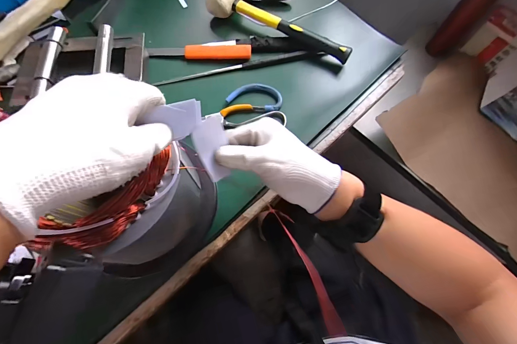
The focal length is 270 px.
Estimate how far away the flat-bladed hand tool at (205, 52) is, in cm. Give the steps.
Opposite edges: (145, 52), (252, 52)
Physical size across the line of sight ≈ 19.0 cm
Size in the image = 252 - 145 = 107 px
Depth = focal length * physical size / size in the image = 270 * 19.0 / 107 = 47.9 cm
